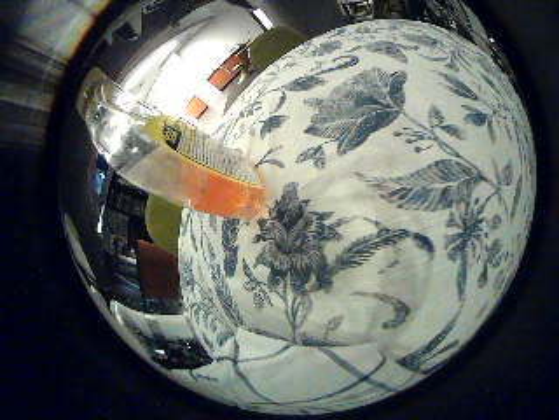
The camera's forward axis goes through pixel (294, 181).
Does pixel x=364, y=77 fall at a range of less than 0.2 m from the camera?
Yes.
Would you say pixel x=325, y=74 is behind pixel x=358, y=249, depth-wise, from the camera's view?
Yes.
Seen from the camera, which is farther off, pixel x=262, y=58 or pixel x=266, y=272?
Pixel x=262, y=58.
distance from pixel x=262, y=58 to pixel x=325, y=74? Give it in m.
0.902 m.
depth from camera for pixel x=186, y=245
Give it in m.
0.165 m.
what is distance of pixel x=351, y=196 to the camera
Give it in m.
0.083 m.
